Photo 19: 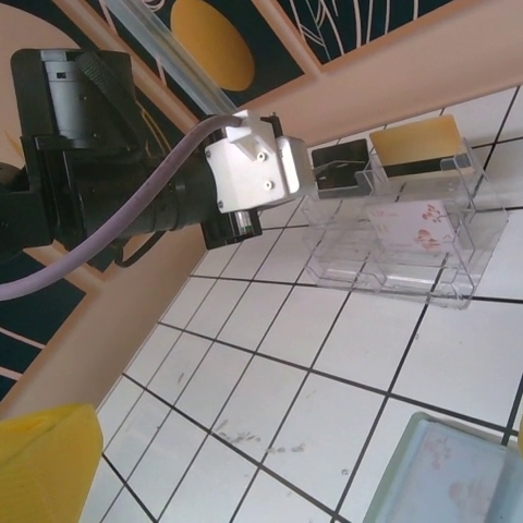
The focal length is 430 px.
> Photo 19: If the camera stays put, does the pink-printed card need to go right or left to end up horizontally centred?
left
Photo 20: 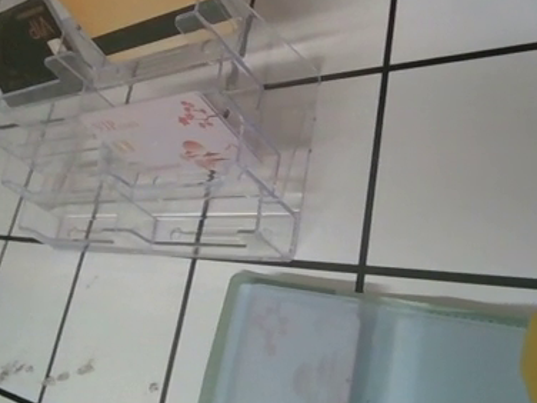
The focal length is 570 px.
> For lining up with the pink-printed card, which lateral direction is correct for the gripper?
left
